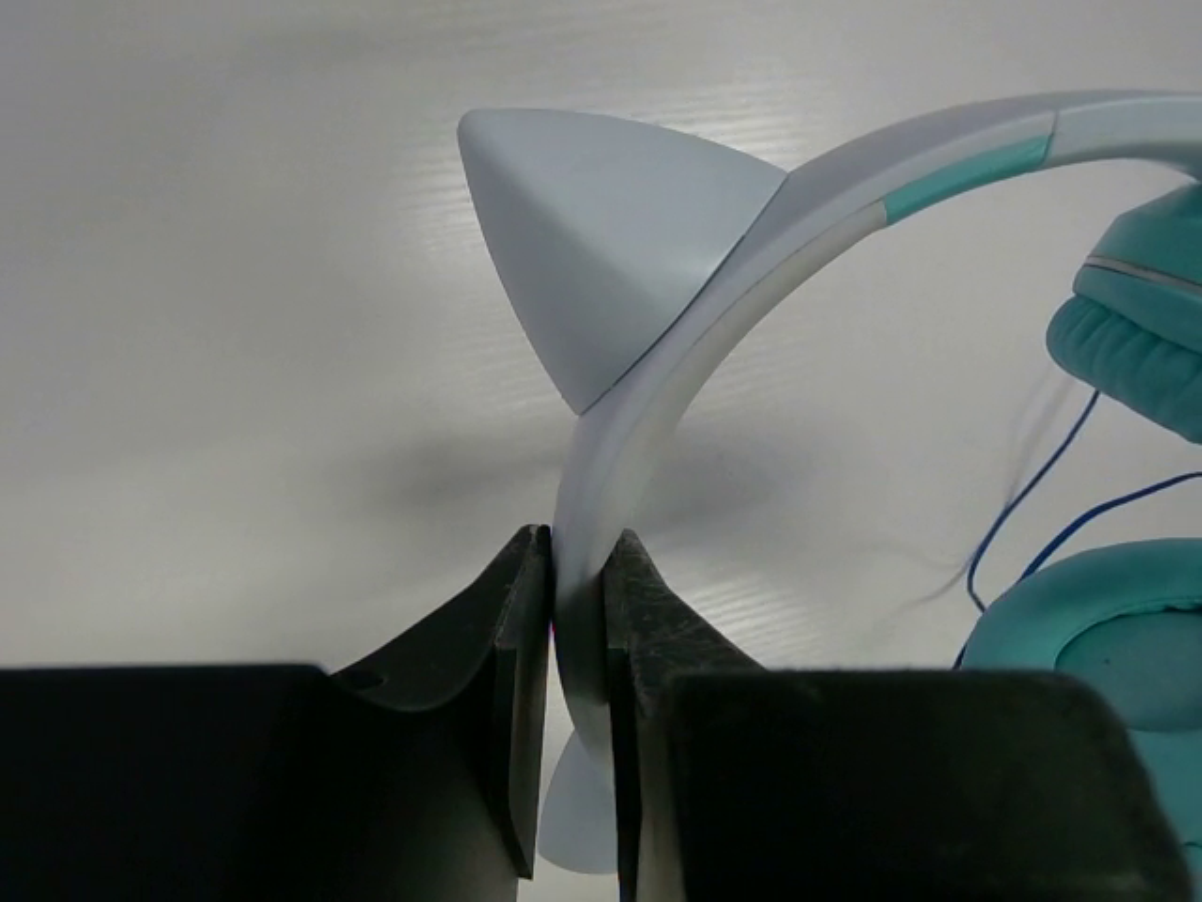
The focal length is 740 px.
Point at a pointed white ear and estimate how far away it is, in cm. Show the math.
Position in the image: (611, 217)
Edge pixels: (470, 112), (690, 301)
Span in the image = √((690 - 470)² + (301 - 112)²) = 290 px
Real span ≈ 4.4 cm
Distance from the camera = focal length × real span / span in the image = 740 × 4.4 / 290 = 11.2 cm
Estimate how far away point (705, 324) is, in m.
0.10
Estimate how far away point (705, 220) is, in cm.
10.3
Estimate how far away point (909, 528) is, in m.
0.33
